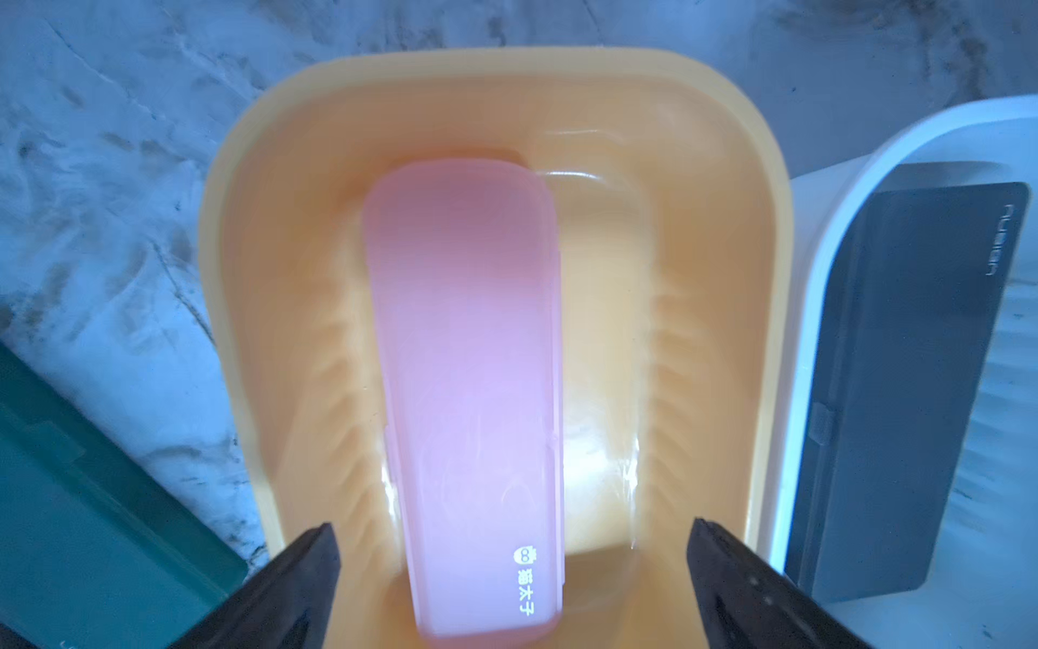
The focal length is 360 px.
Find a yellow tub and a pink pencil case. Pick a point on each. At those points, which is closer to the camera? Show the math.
Yellow tub: at (236, 282), depth ≈ 9.9 cm
Pink pencil case: at (466, 366), depth ≈ 14.8 cm
Compare the depths: 9.9 < 14.8
Answer: yellow tub
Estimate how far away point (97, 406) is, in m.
0.162
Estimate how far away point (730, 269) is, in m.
0.123
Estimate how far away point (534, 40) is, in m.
0.145
